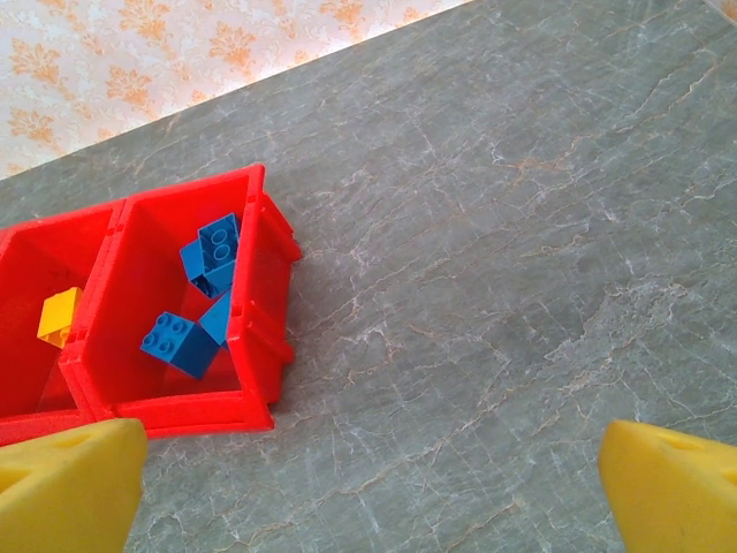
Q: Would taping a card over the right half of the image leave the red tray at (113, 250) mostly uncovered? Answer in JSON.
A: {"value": "yes"}
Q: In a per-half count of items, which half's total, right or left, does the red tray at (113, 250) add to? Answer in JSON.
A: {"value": "left"}
